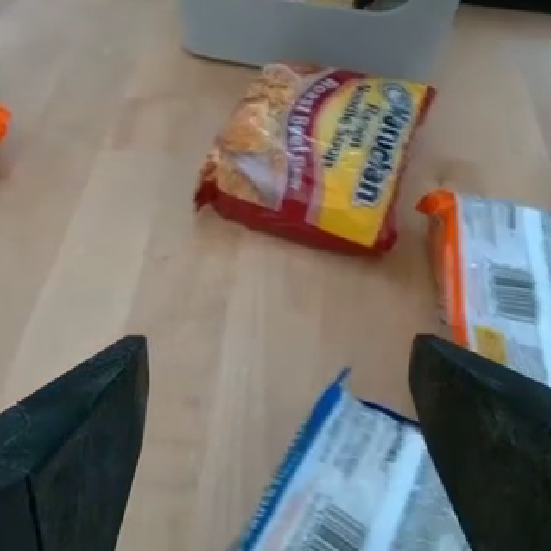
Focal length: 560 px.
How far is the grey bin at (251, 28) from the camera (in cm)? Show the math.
Real span: about 17.2 cm
Edges: (182, 16), (453, 16)
Span in the image = 453 - 182 = 271 px
Distance = focal length * real span / span in the image = 560 * 17.2 / 271 = 35.5 cm
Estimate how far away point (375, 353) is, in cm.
26.4
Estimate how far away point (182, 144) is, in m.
0.35
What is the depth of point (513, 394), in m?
0.08
